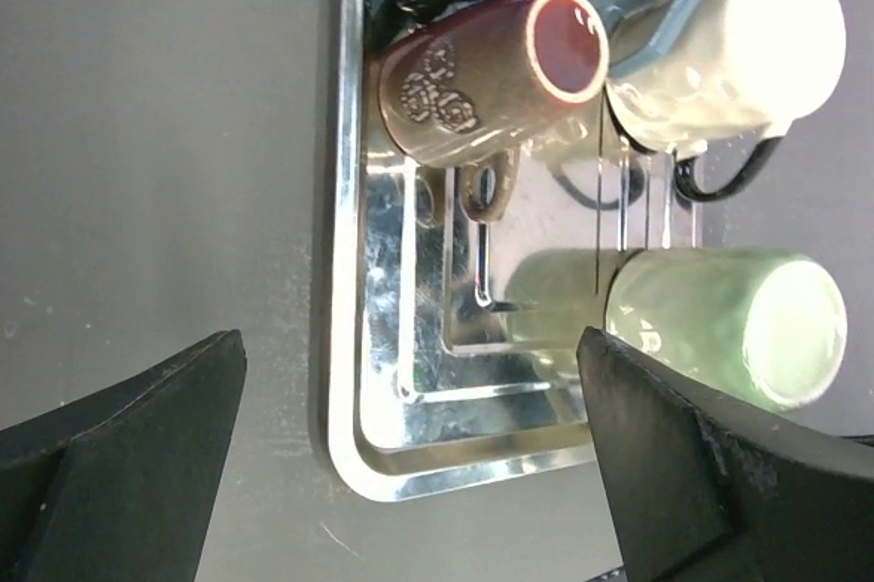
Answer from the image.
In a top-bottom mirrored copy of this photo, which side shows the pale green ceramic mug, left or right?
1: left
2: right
2
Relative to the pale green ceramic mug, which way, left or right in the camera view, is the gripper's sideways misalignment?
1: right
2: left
2
